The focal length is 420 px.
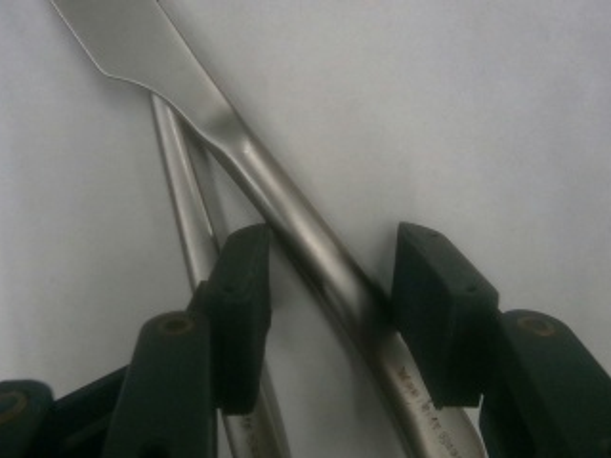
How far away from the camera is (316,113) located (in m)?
0.108

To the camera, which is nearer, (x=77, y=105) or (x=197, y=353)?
(x=197, y=353)

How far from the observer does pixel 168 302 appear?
4.25 inches

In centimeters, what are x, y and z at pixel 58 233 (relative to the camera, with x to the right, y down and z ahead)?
(-6.5, 0.1, 10.7)

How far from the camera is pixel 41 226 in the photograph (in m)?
0.106

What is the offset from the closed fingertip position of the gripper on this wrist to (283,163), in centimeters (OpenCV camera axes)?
(-1.2, -2.3, -0.6)

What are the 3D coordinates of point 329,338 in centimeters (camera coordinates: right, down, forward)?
(0.6, 2.9, 10.8)

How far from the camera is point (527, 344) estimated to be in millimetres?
61

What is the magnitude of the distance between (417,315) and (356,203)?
38 mm

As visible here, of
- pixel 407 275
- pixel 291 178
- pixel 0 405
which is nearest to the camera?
pixel 0 405

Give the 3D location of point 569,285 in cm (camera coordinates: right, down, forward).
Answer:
(7.0, 1.5, 11.2)

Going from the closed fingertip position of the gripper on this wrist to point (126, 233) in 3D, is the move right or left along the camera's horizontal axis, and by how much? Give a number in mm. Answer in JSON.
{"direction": "left", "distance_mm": 53}

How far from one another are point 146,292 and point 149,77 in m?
0.054

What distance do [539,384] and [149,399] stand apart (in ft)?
0.160

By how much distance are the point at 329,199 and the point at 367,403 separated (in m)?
0.055

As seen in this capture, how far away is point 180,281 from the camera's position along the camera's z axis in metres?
0.106

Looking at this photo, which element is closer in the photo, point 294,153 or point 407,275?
point 407,275

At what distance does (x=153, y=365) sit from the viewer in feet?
0.182

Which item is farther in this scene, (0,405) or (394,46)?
(394,46)

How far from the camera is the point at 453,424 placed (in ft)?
0.303

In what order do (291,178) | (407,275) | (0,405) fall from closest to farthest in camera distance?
(0,405) < (407,275) < (291,178)

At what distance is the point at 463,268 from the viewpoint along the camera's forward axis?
0.075 metres

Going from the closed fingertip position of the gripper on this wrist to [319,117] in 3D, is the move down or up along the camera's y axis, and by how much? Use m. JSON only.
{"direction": "up", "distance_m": 0.035}

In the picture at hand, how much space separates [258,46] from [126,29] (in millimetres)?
34

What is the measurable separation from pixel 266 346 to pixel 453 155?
69mm

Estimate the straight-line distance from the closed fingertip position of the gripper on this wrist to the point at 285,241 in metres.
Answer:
0.024

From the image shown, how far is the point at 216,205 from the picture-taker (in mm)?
94
